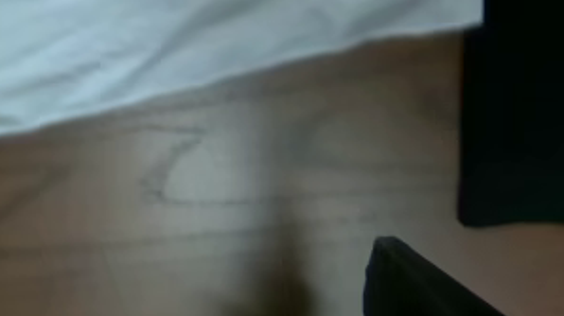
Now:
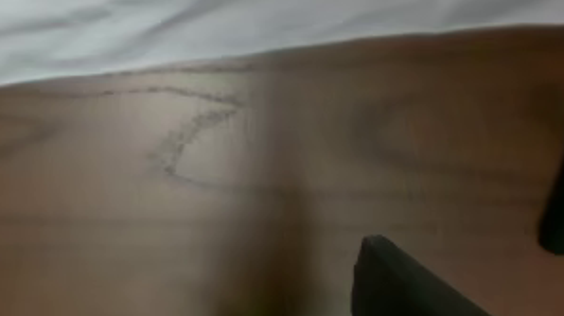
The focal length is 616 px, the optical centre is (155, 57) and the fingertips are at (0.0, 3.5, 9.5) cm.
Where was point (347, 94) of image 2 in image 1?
[282, 114]
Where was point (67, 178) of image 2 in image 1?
[81, 210]
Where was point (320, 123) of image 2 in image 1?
[267, 140]
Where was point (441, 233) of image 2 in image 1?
[380, 221]
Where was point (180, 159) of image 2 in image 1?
[166, 183]
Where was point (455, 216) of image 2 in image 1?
[387, 205]
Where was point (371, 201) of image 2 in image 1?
[320, 201]
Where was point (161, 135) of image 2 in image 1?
[148, 165]
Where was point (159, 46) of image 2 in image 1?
[140, 84]
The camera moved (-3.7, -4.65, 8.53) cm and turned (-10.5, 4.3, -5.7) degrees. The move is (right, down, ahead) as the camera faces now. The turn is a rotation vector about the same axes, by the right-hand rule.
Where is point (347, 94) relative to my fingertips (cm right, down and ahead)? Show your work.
Same point in image 1: (282, 114)
Lens distortion: small
Corrected for the turn = (282, 114) rotated by (10.5, -4.3, 5.7) degrees = (234, 11)
Shift in x = 234 - 347 = -113 px
Pixels from centre = 234 - 155 = 79 px
Depth = (focal length × move right - pixels from centre × move ahead) / shift = (616 × (-3.7) - 79 × 8.53) / (-113) = (-2279.2 - 673.87) / (-113) = -2953.07 / (-113) = 26.1 cm
Right of the camera = (x - centre x) × depth / focal length = (347 - 155) × 26.1 / 616 = 8.1 cm
Down from the camera = (y - centre y) × depth / focal length = (94 - 57) × 26.1 / 616 = 1.6 cm
From the fingertips = (right, down, depth) - fingertips = (8.1, 1.6, 26.1) - (0.0, 3.5, 9.5) = (8.1, -1.9, 16.6) cm
If I closed now, would that point be between the fingertips? no
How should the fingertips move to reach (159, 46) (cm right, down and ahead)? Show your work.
Same point in image 1: (140, 84)
Lens distortion: small
Corrected for the turn = (140, 84) rotated by (10.5, -4.3, 5.7) degrees = (96, -33)
Shift in y = -33 - 46 = -79 px
Pixels from centre = -33 - 57 = -90 px
Depth = (focal length × move down - pixels from centre × move ahead) / shift = (616 × (-4.65) - (-90) × 8.53) / (-79) = (-2864.4 - (-767.7)) / (-79) = -2096.7 / (-79) = 26.5 cm
Right of the camera = (x - centre x) × depth / focal length = (159 - 155) × 26.5 / 616 = 0.2 cm
Down from the camera = (y - centre y) × depth / focal length = (46 - 57) × 26.5 / 616 = -0.5 cm
From the fingertips = (right, down, depth) - fingertips = (0.2, -0.5, 26.5) - (0.0, 3.5, 9.5) = (0.2, -4.0, 17.0) cm
If I closed now, would that point be between the fingertips? no
